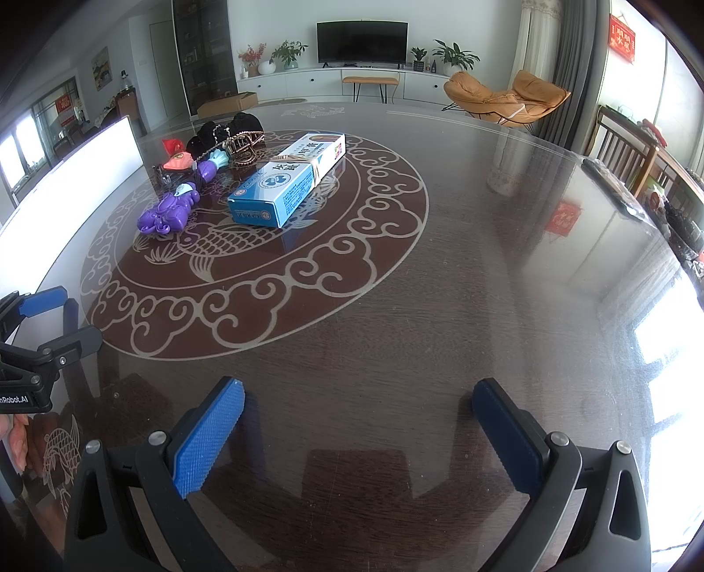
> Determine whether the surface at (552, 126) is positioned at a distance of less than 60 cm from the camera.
No
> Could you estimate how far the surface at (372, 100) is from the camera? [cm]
201.3 cm
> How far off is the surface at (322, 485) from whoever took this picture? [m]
0.089 m
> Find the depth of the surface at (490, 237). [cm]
17.4 cm
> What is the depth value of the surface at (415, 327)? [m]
0.132 m
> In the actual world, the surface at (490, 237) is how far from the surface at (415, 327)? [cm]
9.9 cm
